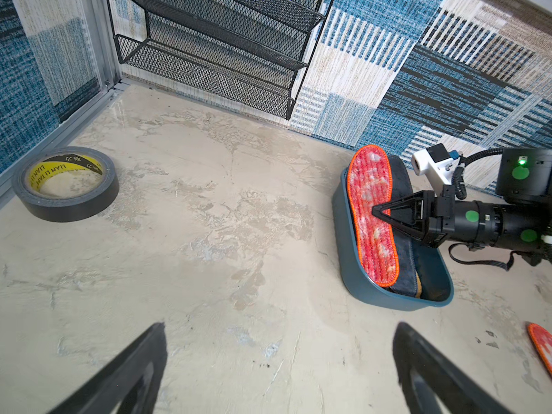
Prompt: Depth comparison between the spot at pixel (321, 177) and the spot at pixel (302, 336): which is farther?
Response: The spot at pixel (321, 177)

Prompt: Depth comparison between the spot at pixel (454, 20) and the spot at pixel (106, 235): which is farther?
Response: The spot at pixel (454, 20)

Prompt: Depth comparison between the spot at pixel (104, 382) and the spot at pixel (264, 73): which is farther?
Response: The spot at pixel (264, 73)

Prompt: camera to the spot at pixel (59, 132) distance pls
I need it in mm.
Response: Around 400 millimetres

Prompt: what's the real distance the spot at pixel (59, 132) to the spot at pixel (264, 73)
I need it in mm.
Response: Around 394 millimetres

